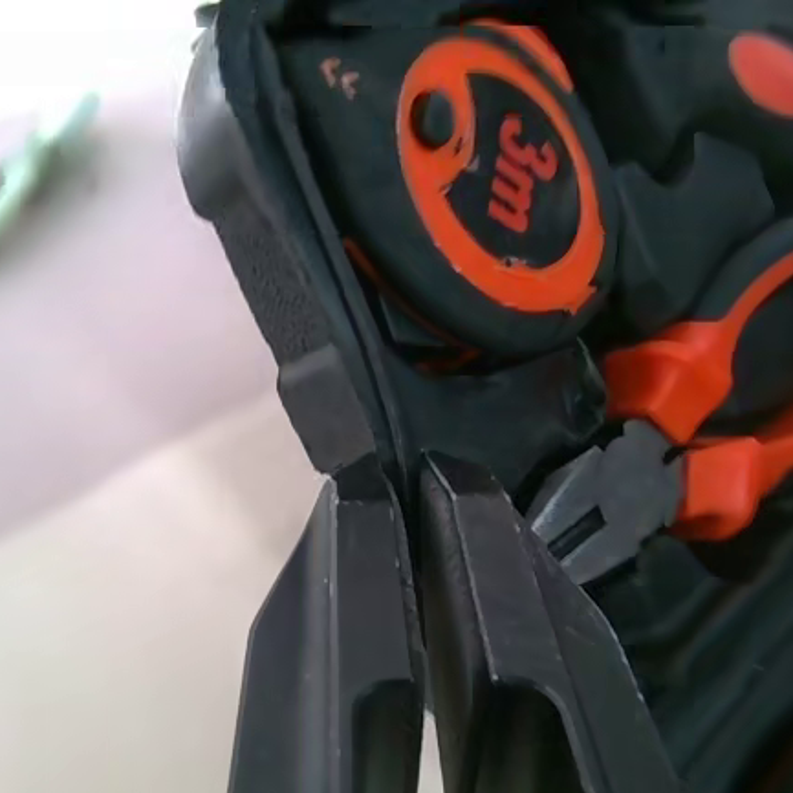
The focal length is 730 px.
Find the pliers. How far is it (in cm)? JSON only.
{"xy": [658, 477], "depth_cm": 13.1}
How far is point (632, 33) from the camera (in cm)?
14.2
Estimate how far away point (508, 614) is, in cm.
6.6
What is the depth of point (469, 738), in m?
0.064
